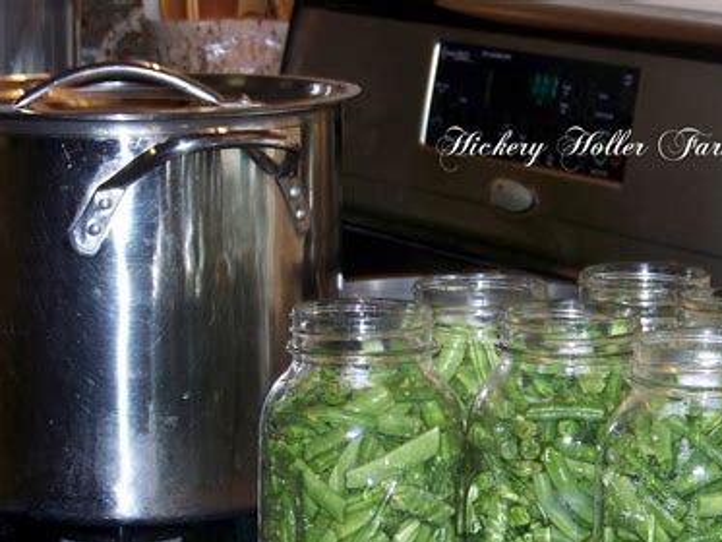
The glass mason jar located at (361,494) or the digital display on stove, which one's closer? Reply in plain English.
Looking at the digital display on stove and the glass mason jar located at (361,494), what sits nearer the lens is the glass mason jar.

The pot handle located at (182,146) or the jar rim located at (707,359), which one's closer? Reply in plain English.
Looking at the jar rim located at (707,359) and the pot handle located at (182,146), what sits nearer the lens is the jar rim.

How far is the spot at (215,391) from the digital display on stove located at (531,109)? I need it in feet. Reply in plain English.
Straight-line distance, the spot at (215,391) to the digital display on stove located at (531,109): 1.7 ft.

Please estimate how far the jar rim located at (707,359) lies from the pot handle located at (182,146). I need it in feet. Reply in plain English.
Taking depth into account, the jar rim located at (707,359) and the pot handle located at (182,146) are 1.2 ft apart.

